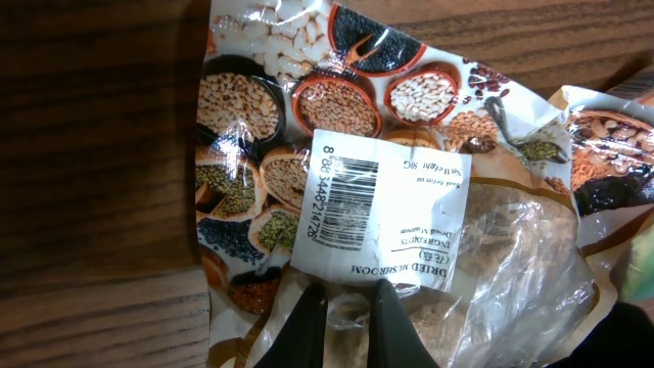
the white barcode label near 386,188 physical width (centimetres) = 4.4
